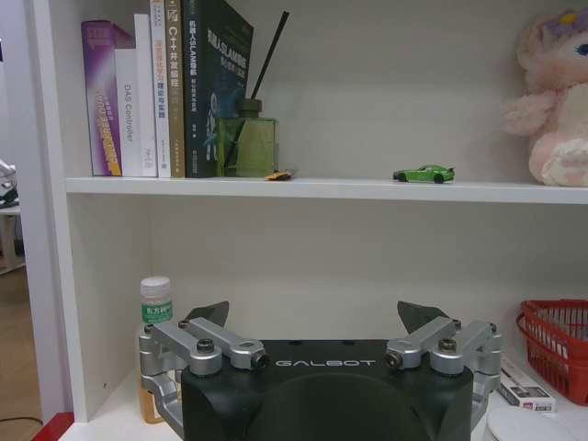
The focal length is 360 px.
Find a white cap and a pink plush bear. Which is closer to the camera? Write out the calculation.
White cap: at (153, 287), depth ≈ 49.5 cm
Pink plush bear: at (549, 115), depth ≈ 55.5 cm
Comparison: 49.5 < 55.5
Answer: white cap
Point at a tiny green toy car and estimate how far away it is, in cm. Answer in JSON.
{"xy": [429, 174], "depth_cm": 49.3}
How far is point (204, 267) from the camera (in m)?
0.718
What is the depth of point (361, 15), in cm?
62.8
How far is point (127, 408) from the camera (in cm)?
54.7
